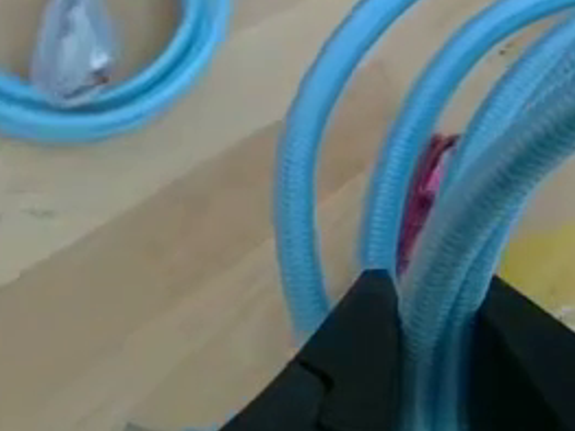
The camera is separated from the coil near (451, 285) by 0.087 m.
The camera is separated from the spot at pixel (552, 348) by 0.076 m.
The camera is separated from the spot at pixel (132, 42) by 0.320 m.
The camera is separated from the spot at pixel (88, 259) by 0.307 m.
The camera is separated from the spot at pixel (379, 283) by 0.100 m.
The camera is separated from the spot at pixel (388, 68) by 0.390 m.
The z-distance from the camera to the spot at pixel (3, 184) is 0.292 m.
